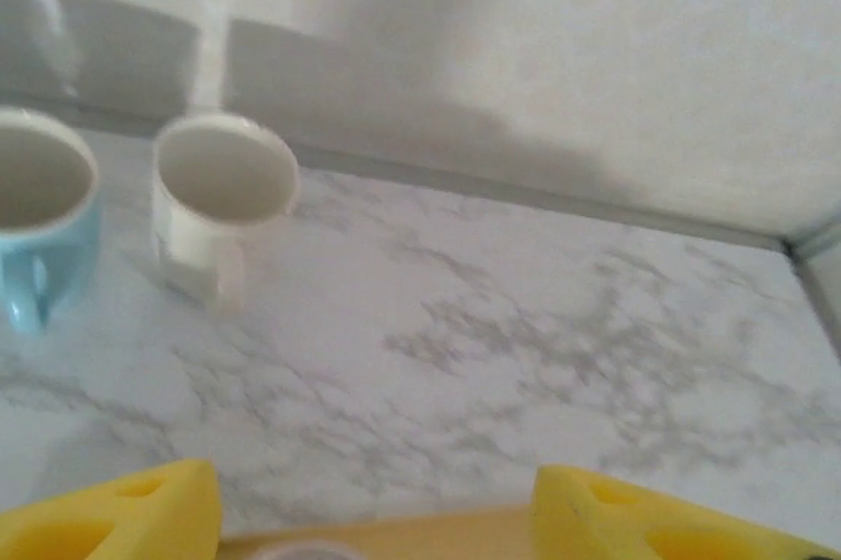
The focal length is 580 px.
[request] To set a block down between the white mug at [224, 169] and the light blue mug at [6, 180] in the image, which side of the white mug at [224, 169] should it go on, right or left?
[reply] left
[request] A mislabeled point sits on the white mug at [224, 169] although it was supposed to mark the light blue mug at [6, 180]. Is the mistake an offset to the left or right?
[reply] right
